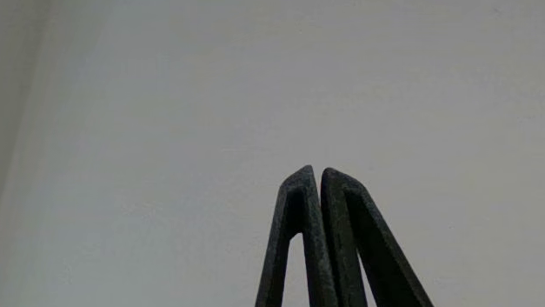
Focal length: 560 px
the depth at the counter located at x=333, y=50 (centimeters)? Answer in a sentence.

Relative to the camera, the counter located at x=333, y=50 sits at a depth of 37.5 centimeters.

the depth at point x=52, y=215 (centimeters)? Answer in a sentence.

Relative to the camera, point x=52, y=215 sits at a depth of 30.4 centimeters.

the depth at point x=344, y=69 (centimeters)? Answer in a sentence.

Relative to the camera, point x=344, y=69 sits at a depth of 36.5 centimeters.

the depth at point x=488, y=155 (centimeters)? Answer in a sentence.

Relative to the camera, point x=488, y=155 sits at a depth of 32.3 centimeters.

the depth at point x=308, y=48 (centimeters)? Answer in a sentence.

Relative to the camera, point x=308, y=48 sits at a depth of 37.7 centimeters.

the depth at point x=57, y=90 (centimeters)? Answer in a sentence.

Relative to the camera, point x=57, y=90 sits at a depth of 35.9 centimeters.

